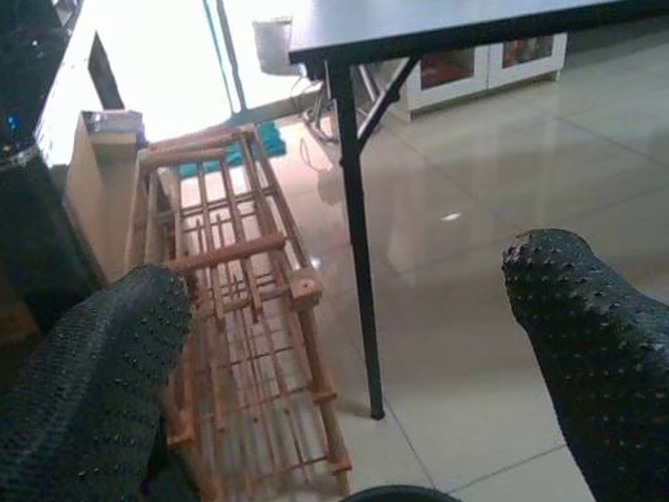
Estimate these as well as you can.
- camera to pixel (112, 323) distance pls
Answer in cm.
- 7.5 centimetres
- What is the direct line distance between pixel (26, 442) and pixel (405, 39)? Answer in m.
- 0.572 metres
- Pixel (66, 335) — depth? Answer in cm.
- 6.9 centimetres
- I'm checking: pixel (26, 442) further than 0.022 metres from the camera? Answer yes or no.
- yes
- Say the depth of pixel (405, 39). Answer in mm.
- 560 millimetres
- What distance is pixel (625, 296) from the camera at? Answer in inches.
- 3.1 inches
